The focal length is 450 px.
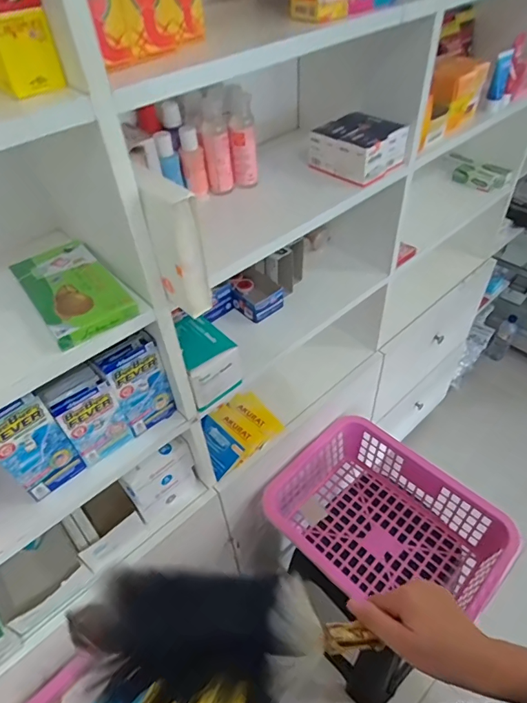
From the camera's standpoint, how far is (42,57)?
0.355 metres

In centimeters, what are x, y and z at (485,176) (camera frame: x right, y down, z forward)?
(54.4, -43.0, 109.7)

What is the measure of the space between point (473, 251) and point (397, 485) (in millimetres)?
702

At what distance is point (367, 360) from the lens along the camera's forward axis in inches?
41.97

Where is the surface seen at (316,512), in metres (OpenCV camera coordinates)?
(0.120, 0.363, 1.012)

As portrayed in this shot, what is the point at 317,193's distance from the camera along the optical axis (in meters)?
0.751

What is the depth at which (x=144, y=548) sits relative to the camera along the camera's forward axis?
0.787 m

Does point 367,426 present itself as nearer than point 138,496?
No

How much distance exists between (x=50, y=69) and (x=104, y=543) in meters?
0.646

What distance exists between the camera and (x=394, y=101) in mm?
733

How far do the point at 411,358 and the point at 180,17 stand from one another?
133.5 cm

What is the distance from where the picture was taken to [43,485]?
1.911 feet

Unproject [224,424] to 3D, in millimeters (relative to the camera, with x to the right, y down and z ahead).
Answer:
(-77, 145, 884)

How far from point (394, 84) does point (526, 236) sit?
139.5cm

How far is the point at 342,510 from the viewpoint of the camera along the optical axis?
3.313 feet

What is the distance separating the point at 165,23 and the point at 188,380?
15.80 inches

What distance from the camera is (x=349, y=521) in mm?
993

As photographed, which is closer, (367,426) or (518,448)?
(367,426)

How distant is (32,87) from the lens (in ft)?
1.184

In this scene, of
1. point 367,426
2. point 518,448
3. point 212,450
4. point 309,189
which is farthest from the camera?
point 518,448

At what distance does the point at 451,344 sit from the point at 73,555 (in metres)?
1.333

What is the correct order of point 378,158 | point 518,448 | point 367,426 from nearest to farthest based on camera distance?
point 378,158 < point 367,426 < point 518,448

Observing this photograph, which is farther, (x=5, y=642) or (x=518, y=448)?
(x=518, y=448)
